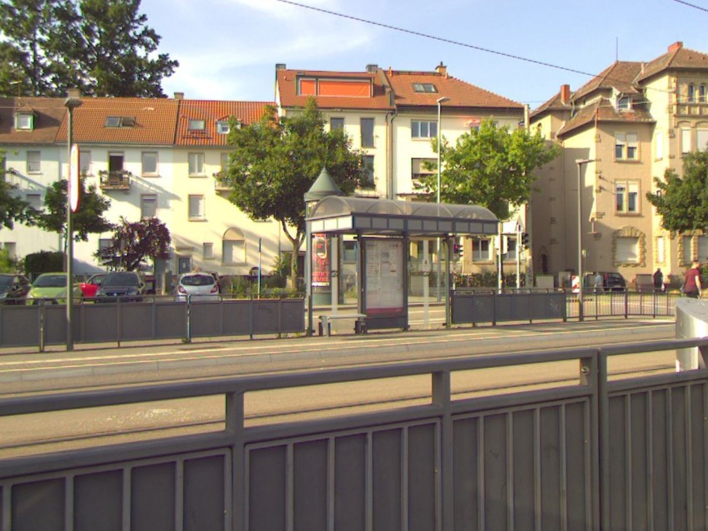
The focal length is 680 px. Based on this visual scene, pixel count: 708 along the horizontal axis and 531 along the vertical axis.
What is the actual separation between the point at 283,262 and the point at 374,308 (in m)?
27.1

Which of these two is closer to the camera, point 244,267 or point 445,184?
point 445,184

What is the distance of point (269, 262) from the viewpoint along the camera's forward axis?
4844 centimetres

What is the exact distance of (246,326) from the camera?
14617 millimetres

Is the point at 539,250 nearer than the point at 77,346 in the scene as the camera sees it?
No

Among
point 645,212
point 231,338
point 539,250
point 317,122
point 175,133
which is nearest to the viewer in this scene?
point 231,338

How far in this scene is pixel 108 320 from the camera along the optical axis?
1304 centimetres

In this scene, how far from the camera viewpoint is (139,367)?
10.3 metres

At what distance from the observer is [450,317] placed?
18.0 meters

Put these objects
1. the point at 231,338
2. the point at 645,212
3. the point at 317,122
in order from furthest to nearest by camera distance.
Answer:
the point at 645,212
the point at 317,122
the point at 231,338

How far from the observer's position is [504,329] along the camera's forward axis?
15.2 metres

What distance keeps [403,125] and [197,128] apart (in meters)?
15.0

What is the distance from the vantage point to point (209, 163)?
156ft

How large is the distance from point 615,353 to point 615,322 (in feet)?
17.2

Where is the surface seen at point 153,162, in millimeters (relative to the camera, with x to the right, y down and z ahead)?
(-14157, -6952, 47030)

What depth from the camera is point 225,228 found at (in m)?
47.9

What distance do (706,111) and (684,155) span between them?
1109cm

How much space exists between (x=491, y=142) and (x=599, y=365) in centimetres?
3030

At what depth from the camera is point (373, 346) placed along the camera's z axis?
42.6 ft

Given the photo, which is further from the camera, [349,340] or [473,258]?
[473,258]

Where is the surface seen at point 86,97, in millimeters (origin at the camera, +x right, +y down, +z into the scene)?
(-20157, -12154, 49743)

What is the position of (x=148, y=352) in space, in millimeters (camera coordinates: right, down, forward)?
(-3331, 1350, 10805)

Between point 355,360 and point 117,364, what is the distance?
377 cm
